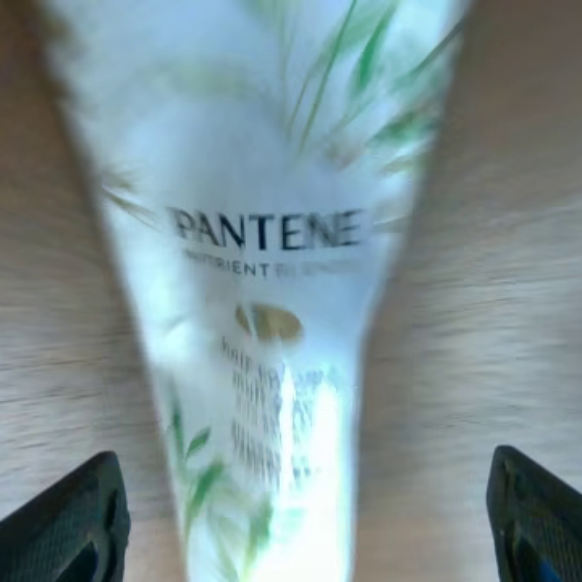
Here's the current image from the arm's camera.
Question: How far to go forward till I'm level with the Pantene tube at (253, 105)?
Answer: 3.0 cm

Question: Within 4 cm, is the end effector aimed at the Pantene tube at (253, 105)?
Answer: No

